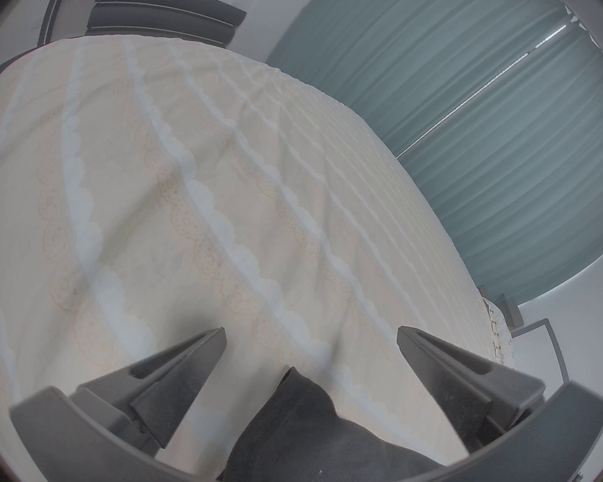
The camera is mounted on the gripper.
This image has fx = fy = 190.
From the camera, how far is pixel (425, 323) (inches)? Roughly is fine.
9 inches
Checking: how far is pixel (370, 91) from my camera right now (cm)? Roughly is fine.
114 centimetres
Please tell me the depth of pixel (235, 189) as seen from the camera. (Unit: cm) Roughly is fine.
14 centimetres
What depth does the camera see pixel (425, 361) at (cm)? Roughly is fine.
6 centimetres
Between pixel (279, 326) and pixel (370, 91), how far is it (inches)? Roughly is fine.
66 inches
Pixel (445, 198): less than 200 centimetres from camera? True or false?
true
